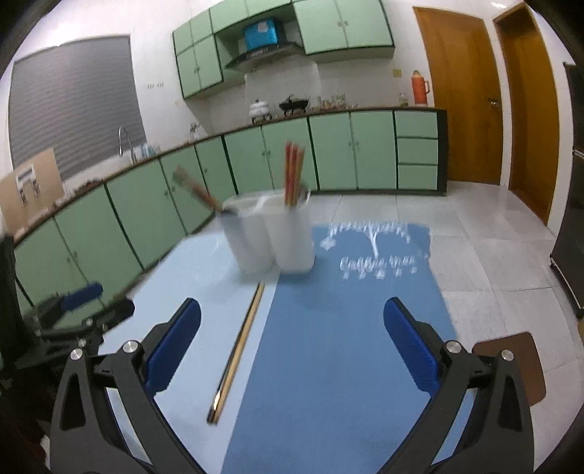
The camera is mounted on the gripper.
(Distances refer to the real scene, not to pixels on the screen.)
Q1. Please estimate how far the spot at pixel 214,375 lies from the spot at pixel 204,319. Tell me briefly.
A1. Best guess: 0.11 m.

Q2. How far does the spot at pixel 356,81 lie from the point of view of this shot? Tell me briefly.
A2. It's roughly 1.80 m from the lens.

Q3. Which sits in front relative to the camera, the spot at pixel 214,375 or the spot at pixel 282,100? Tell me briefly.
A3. That would be the spot at pixel 214,375.

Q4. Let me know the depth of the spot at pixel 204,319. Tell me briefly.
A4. 0.31 m from the camera.

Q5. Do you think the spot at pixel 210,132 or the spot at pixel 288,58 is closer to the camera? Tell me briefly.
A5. The spot at pixel 288,58 is nearer the lens.

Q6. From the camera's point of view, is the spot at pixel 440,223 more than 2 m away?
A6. no

